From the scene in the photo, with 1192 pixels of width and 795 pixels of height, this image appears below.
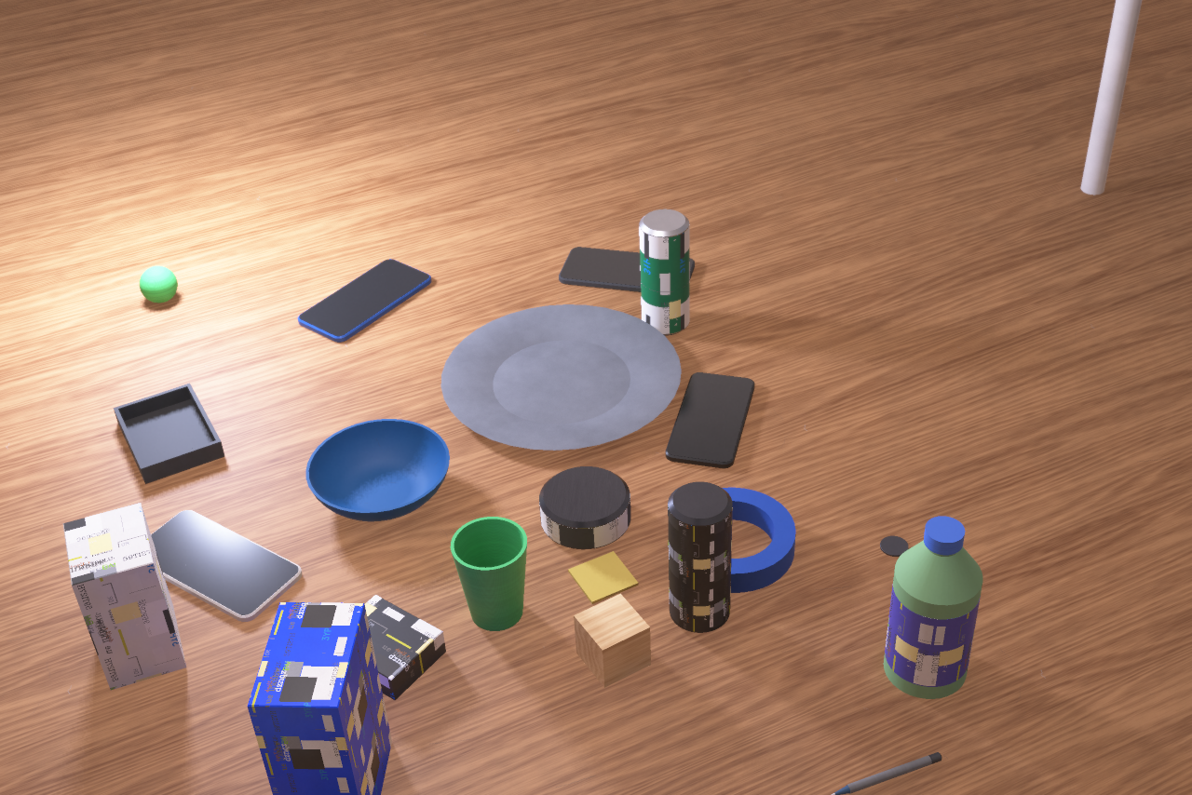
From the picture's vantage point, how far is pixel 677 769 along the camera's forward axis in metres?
1.15

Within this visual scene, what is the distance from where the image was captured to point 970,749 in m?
1.15

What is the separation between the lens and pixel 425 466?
1.43 meters

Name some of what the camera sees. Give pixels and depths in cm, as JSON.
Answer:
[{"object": "ball", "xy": [158, 284], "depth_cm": 166.8}, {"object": "pen", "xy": [889, 774], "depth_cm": 112.5}]

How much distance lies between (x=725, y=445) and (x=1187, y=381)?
0.49 meters

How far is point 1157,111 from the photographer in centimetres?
196.3

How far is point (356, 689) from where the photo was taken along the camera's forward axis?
1.05m

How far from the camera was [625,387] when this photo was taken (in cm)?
152.7

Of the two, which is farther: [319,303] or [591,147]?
[591,147]

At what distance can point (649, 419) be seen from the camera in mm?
1467

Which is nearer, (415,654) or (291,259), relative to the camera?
(415,654)

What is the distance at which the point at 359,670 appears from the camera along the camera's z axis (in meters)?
1.06

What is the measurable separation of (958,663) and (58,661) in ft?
2.50

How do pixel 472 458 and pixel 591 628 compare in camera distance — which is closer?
pixel 591 628

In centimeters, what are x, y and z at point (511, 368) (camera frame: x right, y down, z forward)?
(-9.0, -3.1, 156.2)

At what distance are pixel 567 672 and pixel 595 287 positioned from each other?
0.58 metres

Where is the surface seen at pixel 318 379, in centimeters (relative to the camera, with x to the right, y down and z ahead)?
(-29.9, -2.0, 156.7)

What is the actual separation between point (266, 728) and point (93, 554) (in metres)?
0.26
